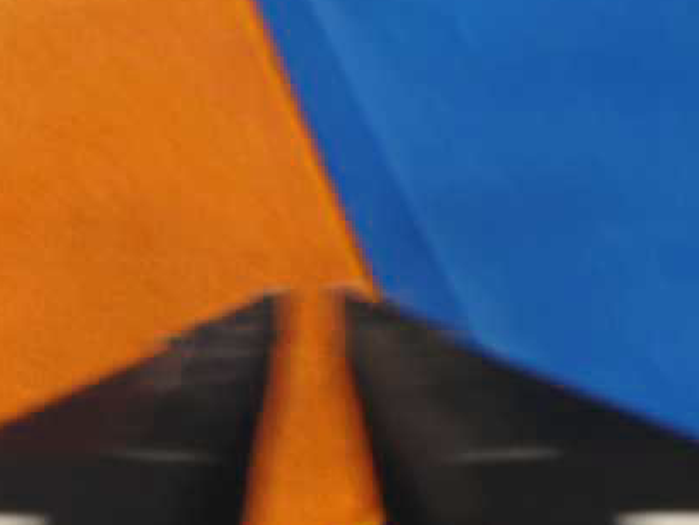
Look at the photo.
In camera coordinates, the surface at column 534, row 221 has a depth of 32.0 centimetres.
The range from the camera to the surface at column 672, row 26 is 35.0 centimetres.
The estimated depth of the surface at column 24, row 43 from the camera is 33.4 centimetres.
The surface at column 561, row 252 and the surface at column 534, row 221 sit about 1.2 centimetres from each other.
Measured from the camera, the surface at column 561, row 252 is 31.6 centimetres away.
